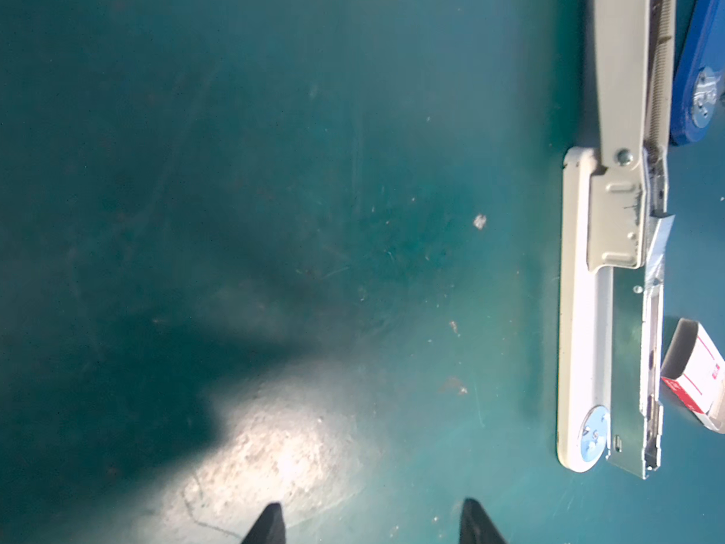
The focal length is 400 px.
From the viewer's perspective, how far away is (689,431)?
0.29m

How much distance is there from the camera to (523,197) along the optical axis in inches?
6.34

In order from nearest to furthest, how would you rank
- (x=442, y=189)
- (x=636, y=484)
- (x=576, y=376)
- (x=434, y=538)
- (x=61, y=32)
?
(x=61, y=32), (x=442, y=189), (x=434, y=538), (x=576, y=376), (x=636, y=484)

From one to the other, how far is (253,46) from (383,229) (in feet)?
0.19

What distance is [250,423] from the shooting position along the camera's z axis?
11.4 cm

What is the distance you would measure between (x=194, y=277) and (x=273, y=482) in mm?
63

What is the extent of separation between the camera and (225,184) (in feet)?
0.34

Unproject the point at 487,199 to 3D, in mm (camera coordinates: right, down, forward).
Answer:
(48, -25, 151)

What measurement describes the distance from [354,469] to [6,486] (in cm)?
9.2

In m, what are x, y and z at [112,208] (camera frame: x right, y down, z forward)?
(-0.056, -0.013, 0.091)

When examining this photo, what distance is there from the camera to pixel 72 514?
94mm

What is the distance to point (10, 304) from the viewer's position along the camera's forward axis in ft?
0.28

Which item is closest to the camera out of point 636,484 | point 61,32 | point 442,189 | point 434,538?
point 61,32

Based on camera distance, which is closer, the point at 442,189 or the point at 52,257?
the point at 52,257

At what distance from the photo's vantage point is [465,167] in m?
0.14

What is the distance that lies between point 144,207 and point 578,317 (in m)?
0.18

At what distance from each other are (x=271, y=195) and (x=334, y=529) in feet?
0.35

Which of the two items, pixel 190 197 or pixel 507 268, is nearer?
pixel 190 197

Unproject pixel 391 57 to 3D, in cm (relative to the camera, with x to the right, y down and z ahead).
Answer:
(0.9, -6.1, 12.3)

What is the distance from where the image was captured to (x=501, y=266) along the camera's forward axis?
160 mm

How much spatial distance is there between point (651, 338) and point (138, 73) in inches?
8.44

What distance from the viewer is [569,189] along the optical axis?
171 millimetres

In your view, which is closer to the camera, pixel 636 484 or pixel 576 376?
pixel 576 376
